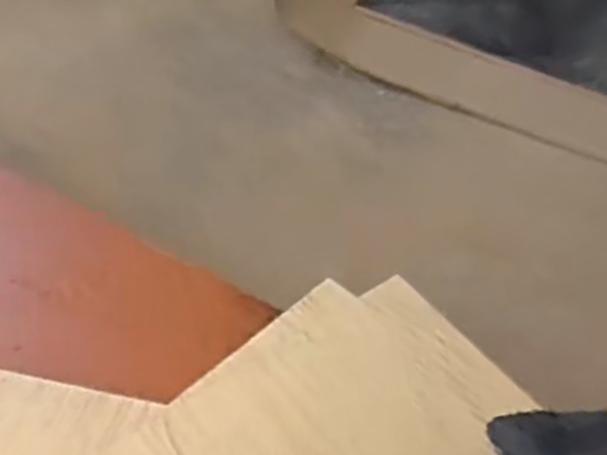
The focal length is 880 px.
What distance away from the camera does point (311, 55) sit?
1.16 metres

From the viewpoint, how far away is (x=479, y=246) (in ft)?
3.11

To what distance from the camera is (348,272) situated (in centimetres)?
91.8

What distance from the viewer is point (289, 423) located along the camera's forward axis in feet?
2.12

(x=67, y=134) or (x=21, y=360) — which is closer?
(x=21, y=360)

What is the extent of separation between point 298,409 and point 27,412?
203mm

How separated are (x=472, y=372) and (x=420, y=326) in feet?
0.20

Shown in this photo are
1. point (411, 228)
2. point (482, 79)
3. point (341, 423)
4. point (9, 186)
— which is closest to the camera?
point (341, 423)

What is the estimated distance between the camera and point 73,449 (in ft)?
2.14

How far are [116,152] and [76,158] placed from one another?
0.04 metres

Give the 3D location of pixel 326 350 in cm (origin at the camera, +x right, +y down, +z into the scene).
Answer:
(1.9, 9.6, 69.2)

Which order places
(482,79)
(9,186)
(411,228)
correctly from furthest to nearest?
(482,79), (411,228), (9,186)

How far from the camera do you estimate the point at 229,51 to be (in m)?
1.18

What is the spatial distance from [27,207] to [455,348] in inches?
16.42

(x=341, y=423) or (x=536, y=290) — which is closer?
(x=341, y=423)

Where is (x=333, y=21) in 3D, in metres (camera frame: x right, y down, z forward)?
(0.041, -0.270, 1.145)

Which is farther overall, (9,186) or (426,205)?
(426,205)

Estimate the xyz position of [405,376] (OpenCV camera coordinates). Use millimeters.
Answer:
(79, 115, 669)

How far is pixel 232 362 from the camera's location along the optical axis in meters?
0.70

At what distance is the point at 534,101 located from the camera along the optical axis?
107.9 cm

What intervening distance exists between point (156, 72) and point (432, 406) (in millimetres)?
659

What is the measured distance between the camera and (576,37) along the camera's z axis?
1.16 meters

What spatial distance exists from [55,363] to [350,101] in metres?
0.52
